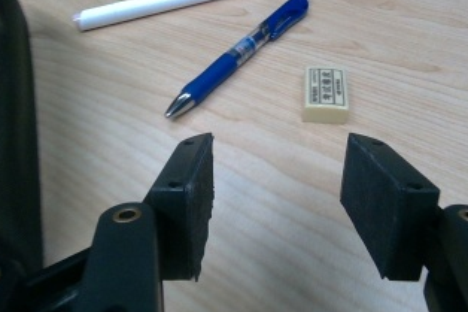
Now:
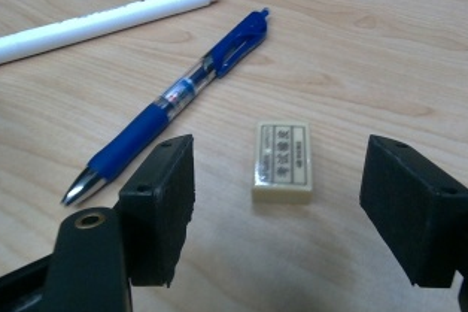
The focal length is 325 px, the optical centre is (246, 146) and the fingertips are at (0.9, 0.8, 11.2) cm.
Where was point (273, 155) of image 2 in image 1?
[319, 87]
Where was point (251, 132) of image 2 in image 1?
[298, 78]
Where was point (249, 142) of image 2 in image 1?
[298, 84]
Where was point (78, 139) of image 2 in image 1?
[167, 79]
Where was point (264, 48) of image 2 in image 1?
[305, 22]
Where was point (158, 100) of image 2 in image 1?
[230, 51]
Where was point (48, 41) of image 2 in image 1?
[136, 10]
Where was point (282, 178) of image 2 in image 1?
[327, 100]
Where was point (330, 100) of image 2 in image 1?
[358, 59]
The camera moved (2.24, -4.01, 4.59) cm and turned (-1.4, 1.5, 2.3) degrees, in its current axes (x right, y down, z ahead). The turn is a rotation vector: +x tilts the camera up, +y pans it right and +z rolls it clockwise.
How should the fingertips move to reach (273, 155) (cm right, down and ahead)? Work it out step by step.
In image 1: (319, 87)
Lens distortion: small
Corrected for the turn = (319, 87) rotated by (1.4, -1.5, -2.3) degrees = (308, 76)
Disparity in y = 76 - 155 = -79 px
Pixels from centre = 76 - 146 = -70 px
Depth = (focal length * move down - pixels from centre * move ahead) / disparity = (325 * (-4.01) - (-70) * 4.59) / (-79) = (-1303.25 - (-321.3)) / (-79) = -981.95 / (-79) = 12.4 cm
Right of the camera = (x - centre x) * depth / focal length = (273 - 246) * 12.4 / 325 = 1.0 cm
Down from the camera = (y - centre y) * depth / focal length = (155 - 146) * 12.4 / 325 = 0.3 cm
Offset = (right, down, depth) - fingertips = (1.0, 0.3, 12.4) - (0.9, 0.8, 11.2) = (0.1, -0.5, 1.2) cm
Between the fingers? maybe
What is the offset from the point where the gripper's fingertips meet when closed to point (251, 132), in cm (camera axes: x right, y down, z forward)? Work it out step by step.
In image 1: (298, 78)
Lens distortion: small
Corrected for the turn = (298, 78) rotated by (1.4, -1.5, -2.3) degrees = (287, 68)
Disparity in y = 68 - 132 = -64 px
Pixels from centre = 68 - 146 = -78 px
Depth = (focal length * move down - pixels from centre * move ahead) / disparity = (325 * (-4.01) - (-78) * 4.59) / (-64) = (-1303.25 - (-358.02)) / (-64) = -945.23 / (-64) = 14.8 cm
Right of the camera = (x - centre x) * depth / focal length = (251 - 246) * 14.8 / 325 = 0.2 cm
Down from the camera = (y - centre y) * depth / focal length = (132 - 146) * 14.8 / 325 = -0.6 cm
Offset = (right, down, depth) - fingertips = (0.2, -0.6, 14.8) - (0.9, 0.8, 11.2) = (-0.7, -1.4, 3.6) cm
Between the fingers? no
